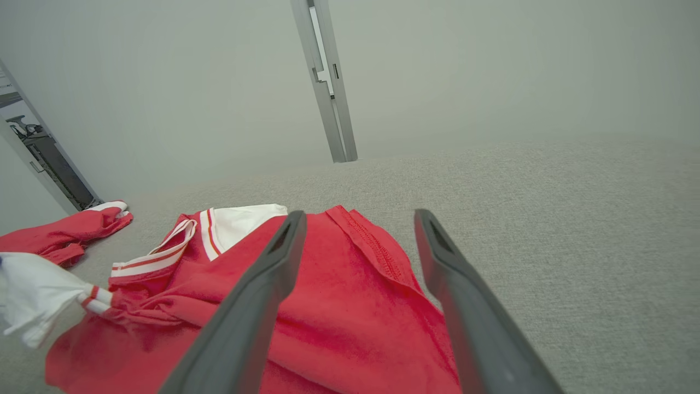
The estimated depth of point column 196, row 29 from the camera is 26.2 in.
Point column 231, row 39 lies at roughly 26.3 in from the camera.
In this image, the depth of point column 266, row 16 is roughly 24.8 in.
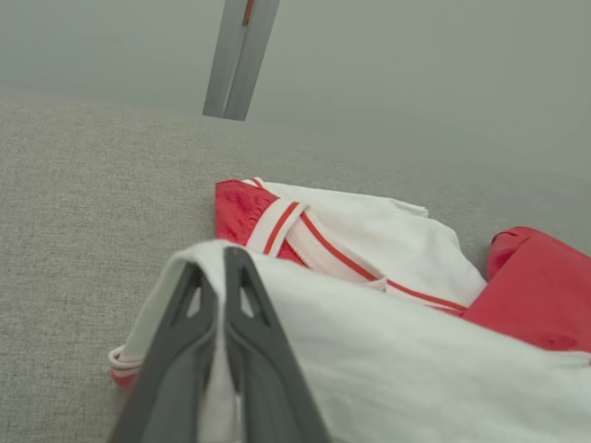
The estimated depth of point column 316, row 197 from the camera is 11.4 in.
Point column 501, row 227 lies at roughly 15.3 in from the camera.
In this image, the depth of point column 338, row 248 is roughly 10.2 in.
